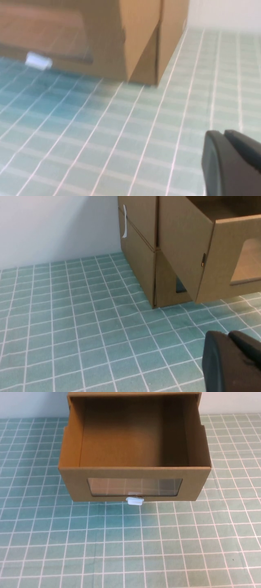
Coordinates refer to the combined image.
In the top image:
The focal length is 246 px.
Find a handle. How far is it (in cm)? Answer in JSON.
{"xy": [38, 61], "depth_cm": 34.3}
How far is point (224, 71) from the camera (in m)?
0.559
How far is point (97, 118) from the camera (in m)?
0.452
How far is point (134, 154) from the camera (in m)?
0.384
